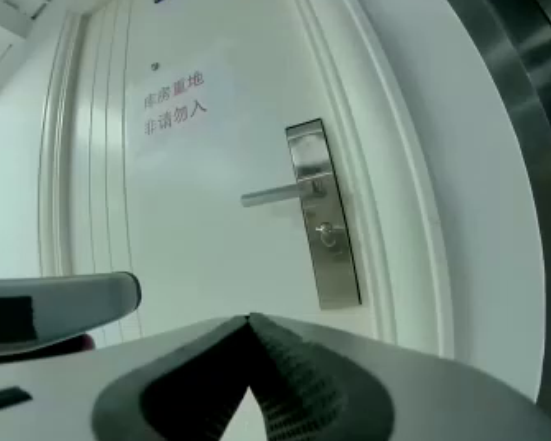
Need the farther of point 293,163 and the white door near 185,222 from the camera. The white door near 185,222.
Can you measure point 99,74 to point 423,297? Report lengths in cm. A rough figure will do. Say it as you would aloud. One hundred three centimetres.
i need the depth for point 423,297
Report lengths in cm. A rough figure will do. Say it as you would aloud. Thirty-three centimetres.
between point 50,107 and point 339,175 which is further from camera Point 50,107.
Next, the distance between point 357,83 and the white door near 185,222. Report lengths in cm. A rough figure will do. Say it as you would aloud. Forty-three centimetres.
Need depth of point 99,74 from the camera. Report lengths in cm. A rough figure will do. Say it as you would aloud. Sixty-two centimetres.
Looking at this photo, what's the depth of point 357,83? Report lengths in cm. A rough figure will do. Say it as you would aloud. Thirty-seven centimetres.
